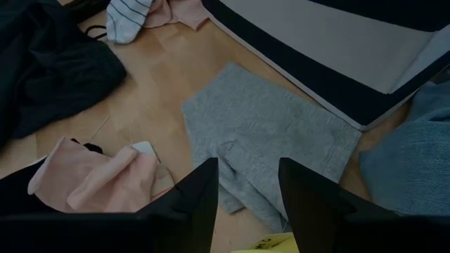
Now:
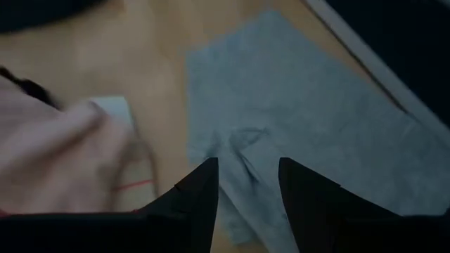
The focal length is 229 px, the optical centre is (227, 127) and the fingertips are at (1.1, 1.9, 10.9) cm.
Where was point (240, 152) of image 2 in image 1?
[224, 157]
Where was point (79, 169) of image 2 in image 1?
[130, 186]
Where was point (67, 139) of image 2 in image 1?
[119, 170]
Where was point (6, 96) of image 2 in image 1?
[79, 153]
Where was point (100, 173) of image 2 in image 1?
[142, 187]
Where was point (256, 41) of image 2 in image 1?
[224, 85]
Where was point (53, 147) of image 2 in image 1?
[114, 175]
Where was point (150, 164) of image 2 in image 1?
[171, 178]
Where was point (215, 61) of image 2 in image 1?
[200, 104]
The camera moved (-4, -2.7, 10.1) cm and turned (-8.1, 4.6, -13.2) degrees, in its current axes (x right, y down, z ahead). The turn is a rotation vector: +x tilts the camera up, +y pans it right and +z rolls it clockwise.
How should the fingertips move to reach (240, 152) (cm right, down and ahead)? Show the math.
Match in image 1: (224, 157)
Lens distortion: small
Without the rotation = (224, 157) rotated by (8.1, -4.6, 13.2) degrees = (203, 121)
Parallax in x = 203 - 240 = -37 px
Pixels from centre = 203 - 227 = -24 px
Depth = (focal length × move right - pixels from centre × move ahead) / parallax = (229 × (-4) - (-24) × 10.1) / (-37) = (-916 - (-242.4)) / (-37) = -673.6 / (-37) = 18.2 cm
Right of the camera = (x - centre x) × depth / focal length = (240 - 227) × 18.2 / 229 = 1.0 cm
Down from the camera = (y - centre y) × depth / focal length = (152 - 127) × 18.2 / 229 = 2.0 cm
From the fingertips = (right, down, depth) - fingertips = (1.0, 2.0, 18.2) - (1.1, 1.9, 10.9) = (-0.1, 0.1, 7.3) cm
Between the fingers? no
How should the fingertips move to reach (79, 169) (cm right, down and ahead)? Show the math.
Match in image 1: (130, 186)
Lens distortion: small
Without the rotation = (130, 186) rotated by (8.1, -4.6, 13.2) degrees = (102, 128)
Parallax in y = 128 - 169 = -41 px
Pixels from centre = 128 - 127 = 1 px
Depth = (focal length × move down - pixels from centre × move ahead) / parallax = (229 × (-2.7) - 1 × 10.1) / (-41) = (-618.3 - 10.1) / (-41) = -628.4 / (-41) = 15.3 cm
Right of the camera = (x - centre x) × depth / focal length = (79 - 227) × 15.3 / 229 = -9.9 cm
Down from the camera = (y - centre y) × depth / focal length = (169 - 127) × 15.3 / 229 = 2.8 cm
From the fingertips = (right, down, depth) - fingertips = (-9.9, 2.8, 15.3) - (1.1, 1.9, 10.9) = (-11.0, 0.9, 4.4) cm
Between the fingers? no
